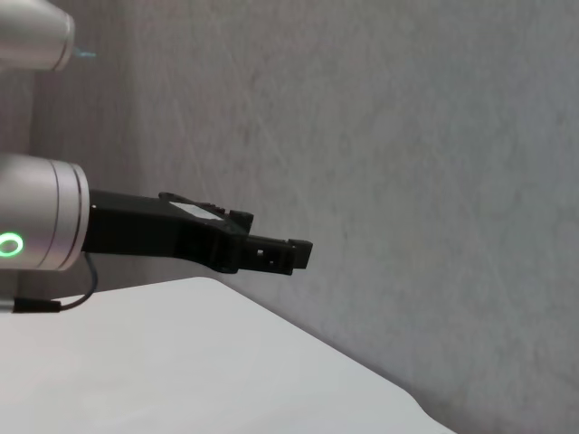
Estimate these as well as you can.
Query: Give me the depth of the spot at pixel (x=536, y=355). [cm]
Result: 56.6 cm
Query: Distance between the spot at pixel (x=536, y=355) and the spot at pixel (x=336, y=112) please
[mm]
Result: 395 mm
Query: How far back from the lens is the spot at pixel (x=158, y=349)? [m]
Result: 0.676 m
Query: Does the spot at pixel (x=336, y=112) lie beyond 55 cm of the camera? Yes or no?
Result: yes
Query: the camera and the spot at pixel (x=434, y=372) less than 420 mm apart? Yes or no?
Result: no
